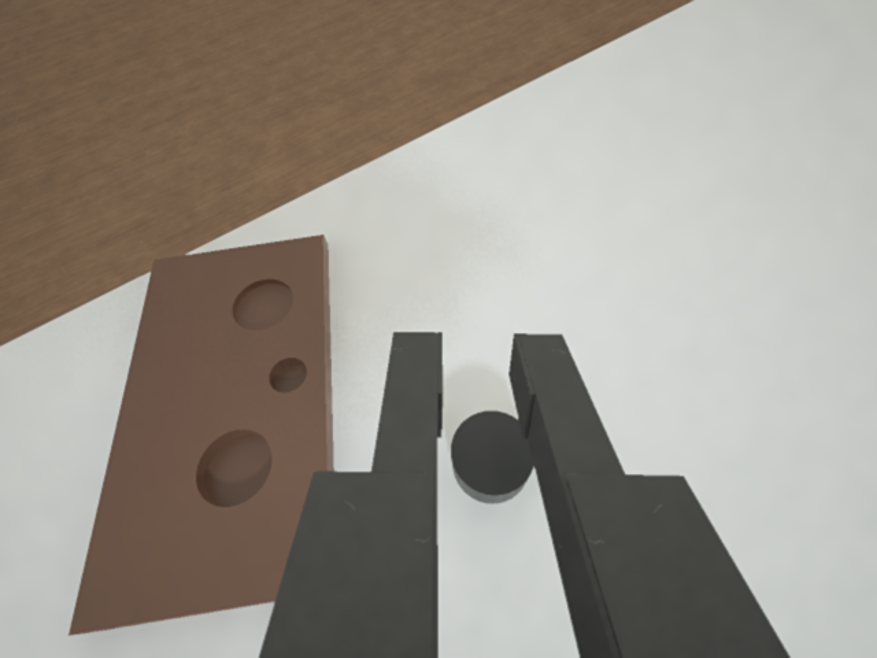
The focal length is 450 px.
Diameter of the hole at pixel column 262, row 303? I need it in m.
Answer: 0.032 m
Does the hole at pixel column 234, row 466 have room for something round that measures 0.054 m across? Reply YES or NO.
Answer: NO
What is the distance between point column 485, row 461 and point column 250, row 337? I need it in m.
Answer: 0.131 m
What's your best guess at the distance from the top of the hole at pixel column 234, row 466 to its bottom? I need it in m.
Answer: 0.008 m
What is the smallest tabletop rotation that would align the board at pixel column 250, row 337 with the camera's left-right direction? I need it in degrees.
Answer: 82 deg
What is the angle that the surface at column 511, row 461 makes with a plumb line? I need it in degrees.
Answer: 90 deg
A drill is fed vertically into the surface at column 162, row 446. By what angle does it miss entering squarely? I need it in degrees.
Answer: 0 deg
